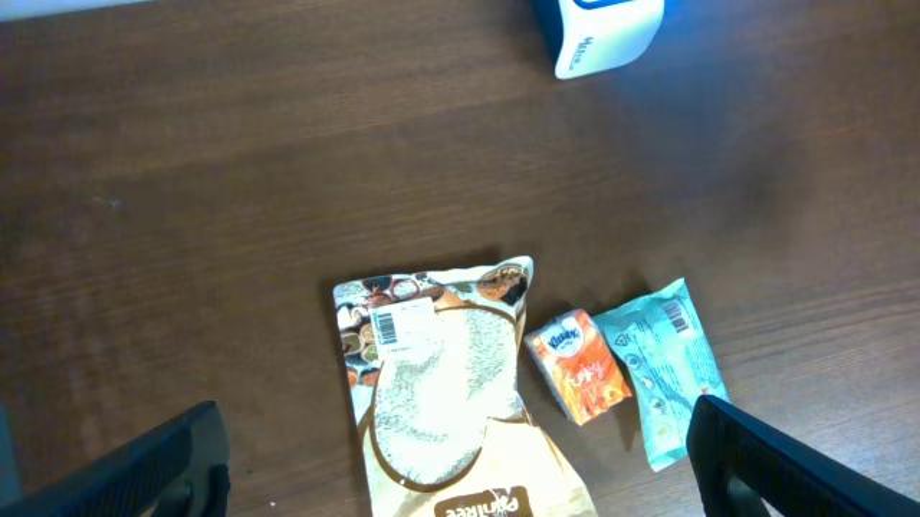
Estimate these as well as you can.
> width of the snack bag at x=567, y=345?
5.2 cm.
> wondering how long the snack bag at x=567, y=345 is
7.6 cm.
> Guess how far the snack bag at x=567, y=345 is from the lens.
35.1 cm.
